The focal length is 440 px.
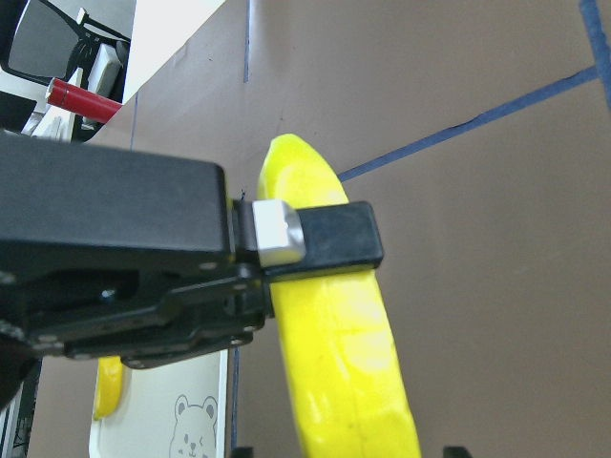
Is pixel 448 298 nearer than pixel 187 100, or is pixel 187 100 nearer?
pixel 448 298

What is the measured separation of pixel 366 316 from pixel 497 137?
0.254 metres

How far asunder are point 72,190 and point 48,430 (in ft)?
3.411

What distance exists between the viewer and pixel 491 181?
0.324 metres

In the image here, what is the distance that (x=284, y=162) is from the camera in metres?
0.153

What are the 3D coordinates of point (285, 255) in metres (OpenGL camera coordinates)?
(-0.006, -0.008, -0.124)

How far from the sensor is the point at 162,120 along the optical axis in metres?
0.811

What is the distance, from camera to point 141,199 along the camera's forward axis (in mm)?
102

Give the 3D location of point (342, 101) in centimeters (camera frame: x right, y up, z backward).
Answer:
(3.7, 13.2, -46.2)

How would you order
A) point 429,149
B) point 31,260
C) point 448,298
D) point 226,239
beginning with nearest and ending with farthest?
point 31,260 → point 226,239 → point 448,298 → point 429,149

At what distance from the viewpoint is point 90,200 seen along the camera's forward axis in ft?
0.314

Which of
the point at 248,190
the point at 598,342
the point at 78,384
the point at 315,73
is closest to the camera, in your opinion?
the point at 598,342

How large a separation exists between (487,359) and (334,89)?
1.018ft

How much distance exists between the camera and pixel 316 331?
4.92 inches

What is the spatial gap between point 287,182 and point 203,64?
65.4 cm

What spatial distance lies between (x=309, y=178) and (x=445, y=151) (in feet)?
0.786

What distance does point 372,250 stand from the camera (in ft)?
0.427

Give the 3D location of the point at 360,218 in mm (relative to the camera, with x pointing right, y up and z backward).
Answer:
(16, 3, -134)

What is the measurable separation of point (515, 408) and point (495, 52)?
0.855 feet

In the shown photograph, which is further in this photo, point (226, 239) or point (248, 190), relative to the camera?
point (248, 190)

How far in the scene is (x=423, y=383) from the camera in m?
0.330

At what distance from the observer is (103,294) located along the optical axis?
4.55 inches

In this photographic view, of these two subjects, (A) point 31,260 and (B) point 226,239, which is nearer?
(A) point 31,260
